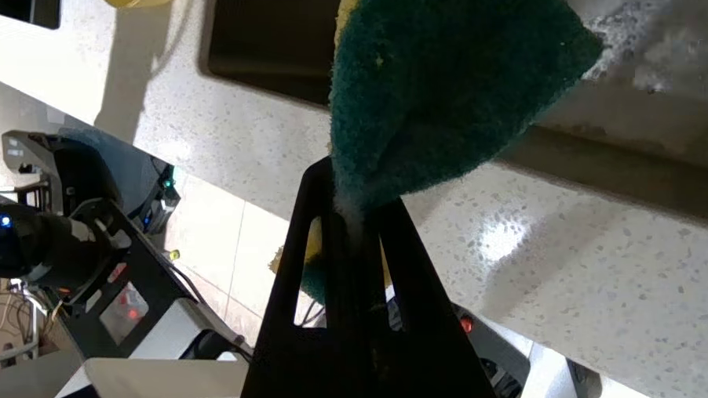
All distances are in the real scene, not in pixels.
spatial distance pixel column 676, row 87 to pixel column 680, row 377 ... 272 mm.
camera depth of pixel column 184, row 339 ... 531 mm.
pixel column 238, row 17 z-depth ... 511 mm.
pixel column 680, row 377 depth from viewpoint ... 285 mm.
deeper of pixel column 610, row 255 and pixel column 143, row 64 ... Pixel column 143, row 64.
